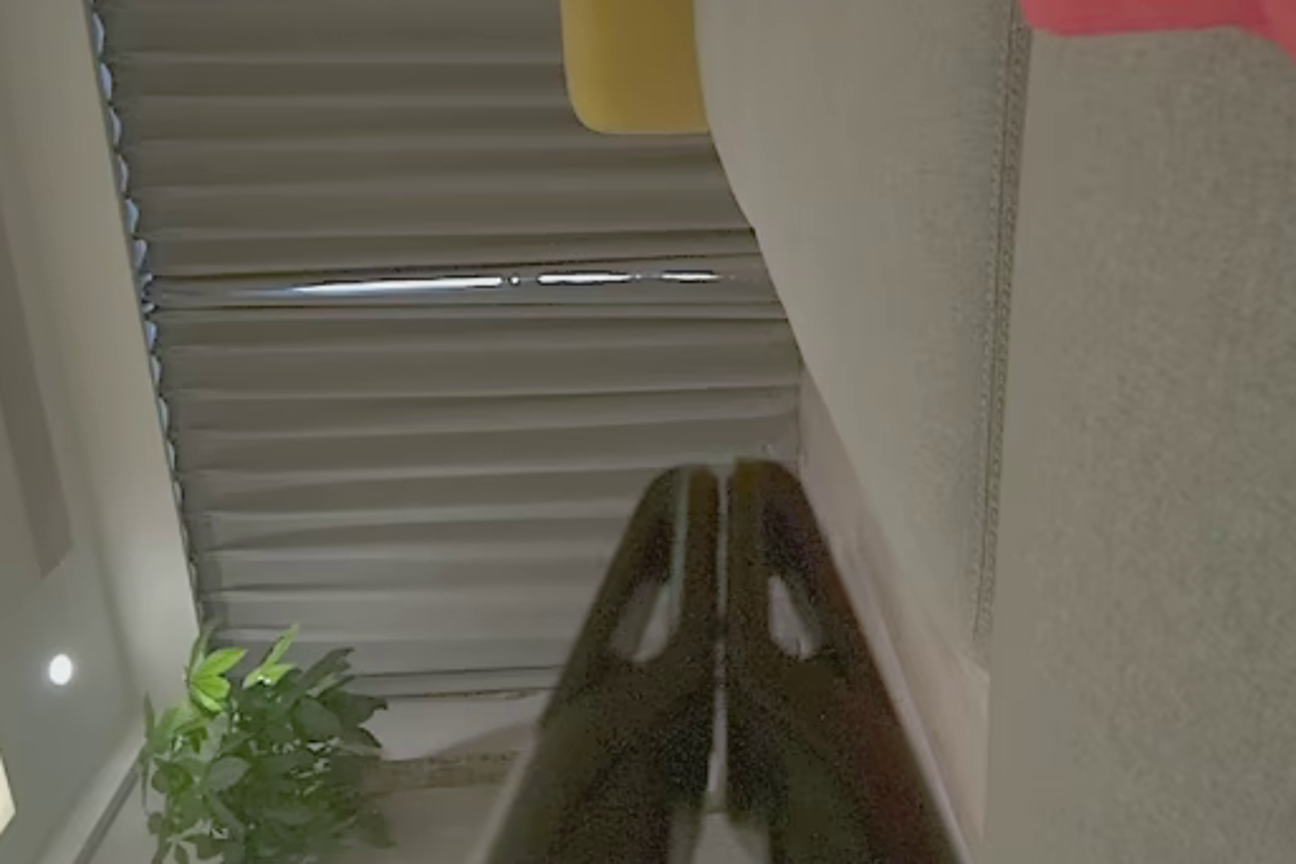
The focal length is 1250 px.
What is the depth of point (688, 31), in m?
2.720
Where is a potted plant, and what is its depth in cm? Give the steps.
Position in the image: (253, 766)
Edges: (154, 850), (357, 692)
Span in the image = √((357 - 154)² + (850 - 692)²) = 257 px
Actual span ≈ 73.4 cm
Depth = focal length · actual span / span in the image = 1250 · 73.4 / 257 = 357.0 cm
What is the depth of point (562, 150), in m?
3.678
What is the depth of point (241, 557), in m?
4.126
